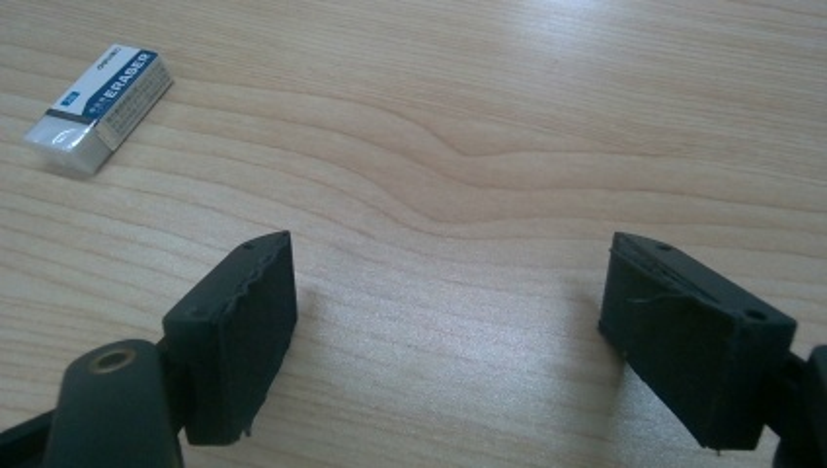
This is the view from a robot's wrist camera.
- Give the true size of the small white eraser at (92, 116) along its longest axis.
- 1.8 inches.
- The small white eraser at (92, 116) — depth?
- 4.8 inches.
